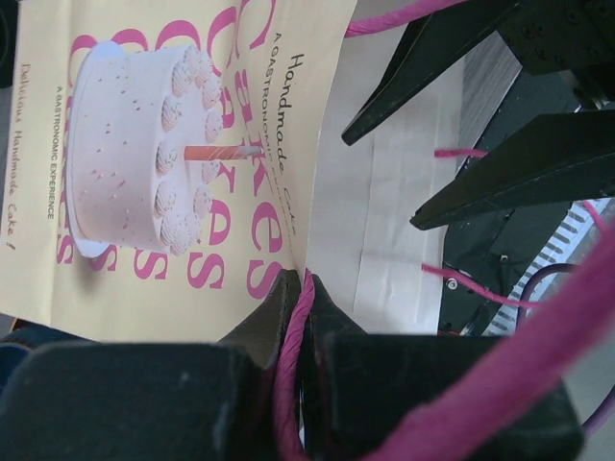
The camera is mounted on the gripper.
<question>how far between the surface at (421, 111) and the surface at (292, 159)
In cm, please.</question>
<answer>Close to 18.5 cm.</answer>
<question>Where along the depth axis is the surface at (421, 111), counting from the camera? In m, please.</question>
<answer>It's 0.277 m away.</answer>
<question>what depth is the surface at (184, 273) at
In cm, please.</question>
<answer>19.7 cm.</answer>
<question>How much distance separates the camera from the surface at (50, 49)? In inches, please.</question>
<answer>9.3 in, roughly.</answer>
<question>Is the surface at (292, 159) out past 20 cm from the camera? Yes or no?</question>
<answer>no</answer>
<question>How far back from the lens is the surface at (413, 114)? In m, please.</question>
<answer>Looks like 0.278 m.</answer>
